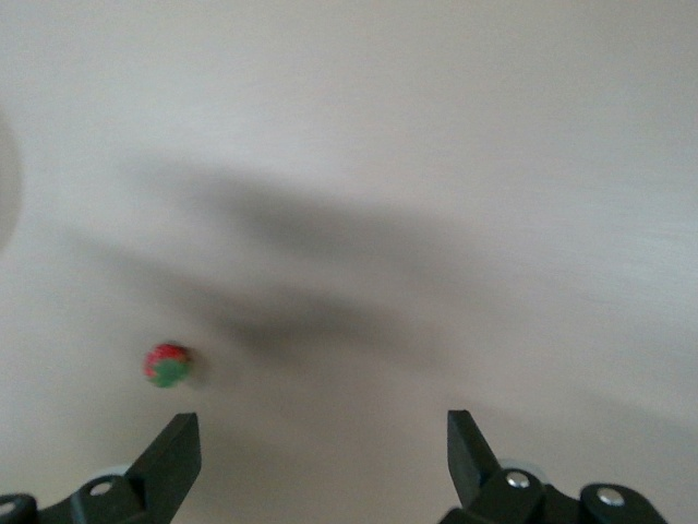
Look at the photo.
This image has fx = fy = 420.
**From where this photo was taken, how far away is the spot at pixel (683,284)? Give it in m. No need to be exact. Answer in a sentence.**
That's 0.23 metres.

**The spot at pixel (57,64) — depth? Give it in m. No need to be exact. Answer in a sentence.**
It's roughly 0.36 metres from the lens.

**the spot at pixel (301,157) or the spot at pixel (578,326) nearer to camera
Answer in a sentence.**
That's the spot at pixel (578,326).

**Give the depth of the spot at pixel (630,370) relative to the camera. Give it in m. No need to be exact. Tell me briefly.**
Somewhere near 0.24 metres.

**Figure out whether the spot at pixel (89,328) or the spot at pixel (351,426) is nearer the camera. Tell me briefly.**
The spot at pixel (351,426), I think.

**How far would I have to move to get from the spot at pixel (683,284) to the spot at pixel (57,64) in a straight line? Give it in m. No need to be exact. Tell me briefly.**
Approximately 0.49 metres.

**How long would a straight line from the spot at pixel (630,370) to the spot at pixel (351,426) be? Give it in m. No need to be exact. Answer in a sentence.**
The distance is about 0.18 metres.

